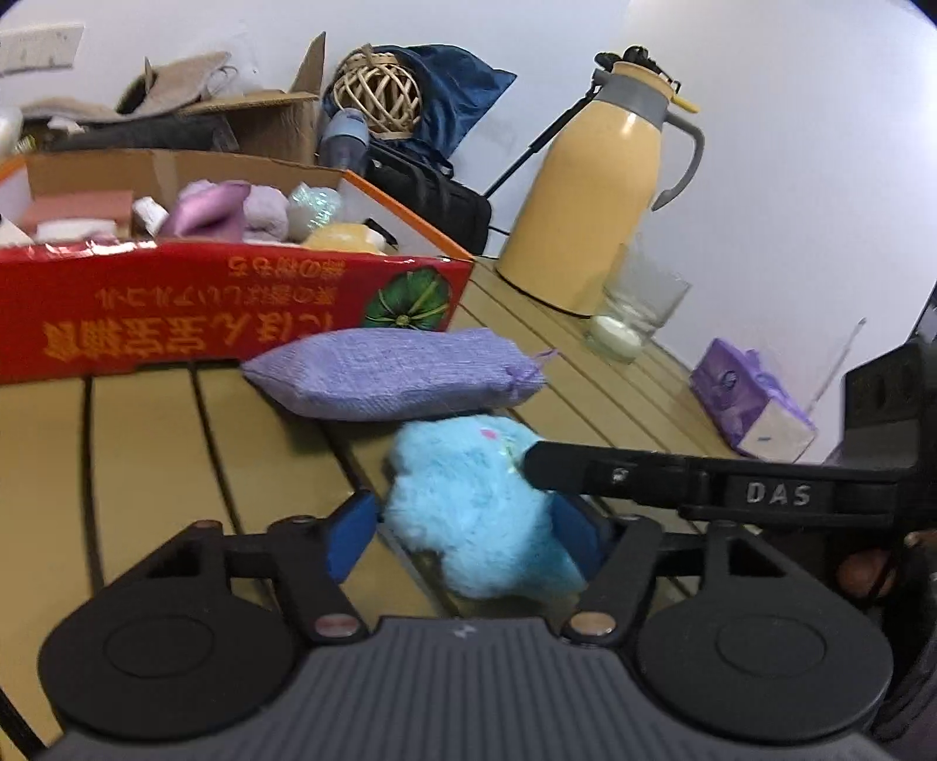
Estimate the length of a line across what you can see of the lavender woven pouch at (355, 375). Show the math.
Physical size: about 15.8 cm
Opposite edges: (243, 375), (544, 375)
Apparent size = 544 - 243 = 301 px
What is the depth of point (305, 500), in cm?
16.2
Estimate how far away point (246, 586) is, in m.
0.119
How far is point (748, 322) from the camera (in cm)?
149.7
